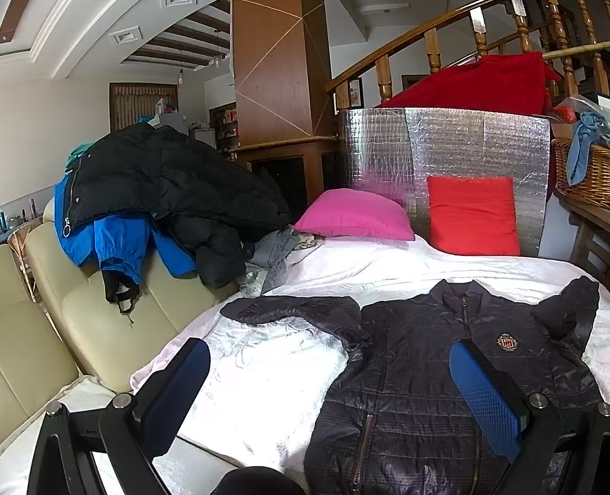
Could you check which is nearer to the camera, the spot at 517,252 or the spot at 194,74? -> The spot at 517,252 is closer to the camera.
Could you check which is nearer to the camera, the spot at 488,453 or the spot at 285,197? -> The spot at 488,453 is closer to the camera.
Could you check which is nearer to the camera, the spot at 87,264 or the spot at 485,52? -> The spot at 87,264 is closer to the camera.
